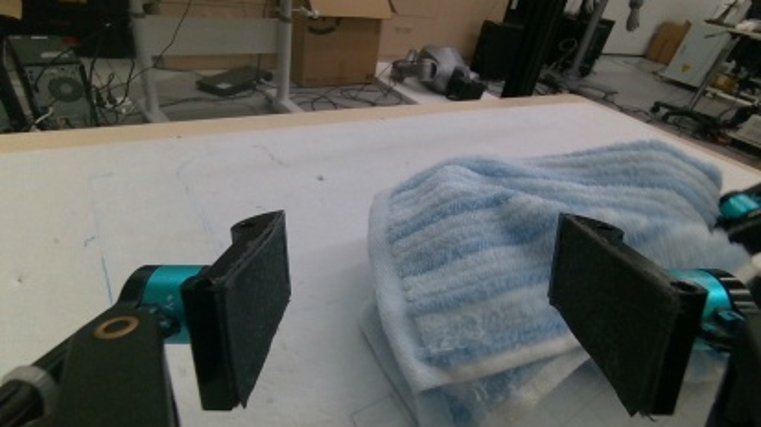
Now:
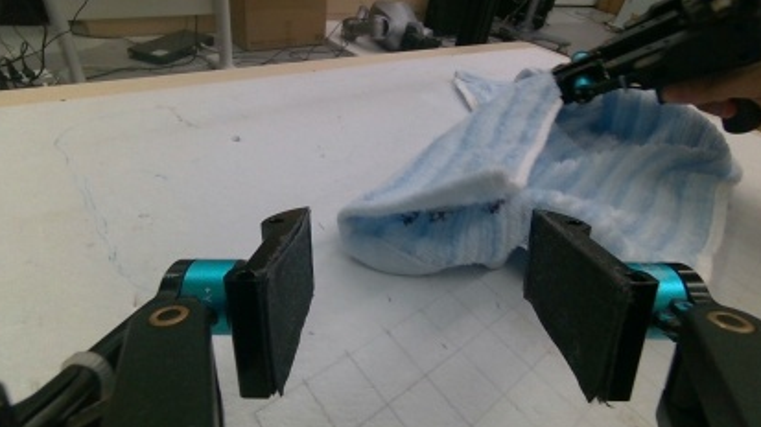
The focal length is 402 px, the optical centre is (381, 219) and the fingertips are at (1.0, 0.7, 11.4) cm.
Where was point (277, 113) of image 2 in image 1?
[352, 156]
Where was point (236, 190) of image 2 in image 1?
[323, 224]
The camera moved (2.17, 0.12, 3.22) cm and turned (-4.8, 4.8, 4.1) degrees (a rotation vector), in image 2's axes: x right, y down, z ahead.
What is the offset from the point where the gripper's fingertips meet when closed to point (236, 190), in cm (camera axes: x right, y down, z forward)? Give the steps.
Same point in image 1: (323, 224)
Lens distortion: small
Without the rotation = (323, 224) rotated by (4.8, -4.8, -4.1) degrees = (287, 196)
Disparity in x = 287 - 236 = 51 px
Pixels from centre = 287 - 381 = -94 px
Depth = (focal length · move right - pixels from centre · move ahead) / disparity = (402 · 2.17 - (-94) · 3.22) / 51 = (872.34 - (-302.68)) / 51 = 1175.02 / 51 = 23.0 cm
Right of the camera = (x - centre x) · depth / focal length = (236 - 381) · 23.0 / 402 = -8.3 cm
Down from the camera = (y - centre y) · depth / focal length = (190 - 219) · 23.0 / 402 = -1.7 cm
From the fingertips = (right, down, depth) - fingertips = (-8.3, -1.7, 23.0) - (1.0, 0.7, 11.4) = (-9.3, -2.4, 11.6) cm
Between the fingers? no
